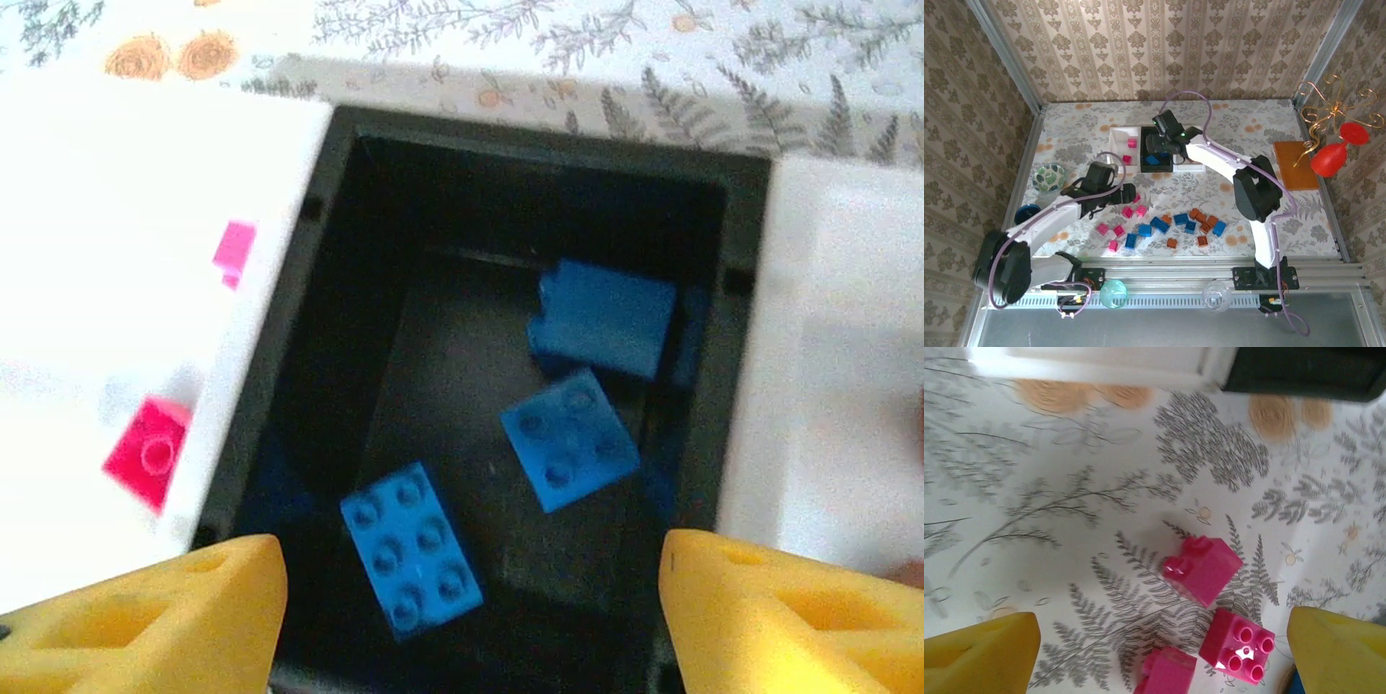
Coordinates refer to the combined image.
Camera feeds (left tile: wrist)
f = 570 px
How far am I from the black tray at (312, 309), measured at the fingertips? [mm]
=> around 89mm
